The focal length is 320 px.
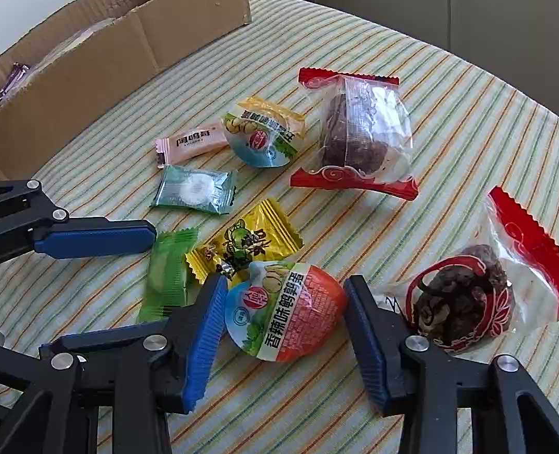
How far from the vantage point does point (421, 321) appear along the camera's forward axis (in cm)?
10.1

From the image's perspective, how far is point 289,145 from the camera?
0.505 feet

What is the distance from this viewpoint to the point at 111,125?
19.4cm

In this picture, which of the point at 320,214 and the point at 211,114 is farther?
the point at 211,114

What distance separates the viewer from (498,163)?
0.14 m

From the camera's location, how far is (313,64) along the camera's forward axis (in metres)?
0.19

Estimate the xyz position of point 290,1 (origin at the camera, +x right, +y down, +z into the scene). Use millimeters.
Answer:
(11, -213, 248)

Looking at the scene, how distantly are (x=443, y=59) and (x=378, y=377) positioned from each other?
215 mm

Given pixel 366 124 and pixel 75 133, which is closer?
pixel 366 124

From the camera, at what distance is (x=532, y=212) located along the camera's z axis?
0.13 metres

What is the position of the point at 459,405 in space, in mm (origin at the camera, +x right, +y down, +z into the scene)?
(47, 48, 64)

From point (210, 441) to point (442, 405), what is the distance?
0.292ft

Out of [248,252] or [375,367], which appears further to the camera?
[248,252]

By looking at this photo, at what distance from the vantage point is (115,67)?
0.18m

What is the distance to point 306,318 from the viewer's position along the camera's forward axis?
107 mm

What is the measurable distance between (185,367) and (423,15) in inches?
24.47

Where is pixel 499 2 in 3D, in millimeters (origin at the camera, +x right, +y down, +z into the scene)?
(349, -343, 316)

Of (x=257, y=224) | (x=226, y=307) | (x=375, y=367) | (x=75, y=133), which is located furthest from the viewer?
(x=75, y=133)

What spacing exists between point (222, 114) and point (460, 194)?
0.14 m

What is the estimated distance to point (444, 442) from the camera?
0.150 ft

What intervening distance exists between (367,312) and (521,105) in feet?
0.60

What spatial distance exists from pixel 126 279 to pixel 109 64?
0.475 feet

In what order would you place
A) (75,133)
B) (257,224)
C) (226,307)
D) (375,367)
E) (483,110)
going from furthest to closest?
(75,133), (483,110), (257,224), (226,307), (375,367)
